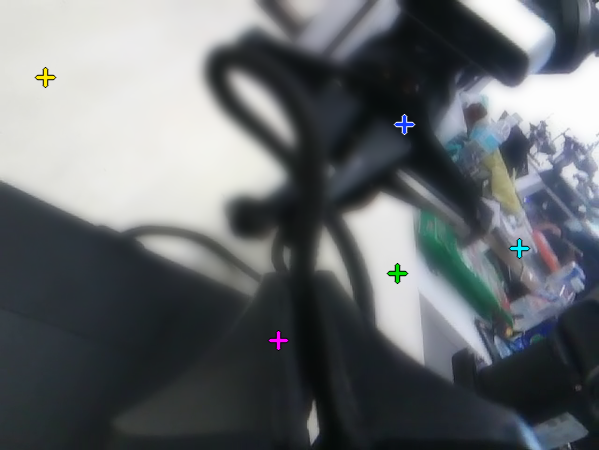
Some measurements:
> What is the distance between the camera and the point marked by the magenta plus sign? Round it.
approximately 8 cm
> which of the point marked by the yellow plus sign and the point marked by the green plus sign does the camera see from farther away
the point marked by the green plus sign
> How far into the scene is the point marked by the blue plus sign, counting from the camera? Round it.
approximately 26 cm
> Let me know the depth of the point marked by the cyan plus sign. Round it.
approximately 127 cm
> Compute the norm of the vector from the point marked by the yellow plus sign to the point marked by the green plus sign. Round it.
approximately 46 cm
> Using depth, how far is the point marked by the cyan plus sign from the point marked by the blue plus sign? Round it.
approximately 116 cm
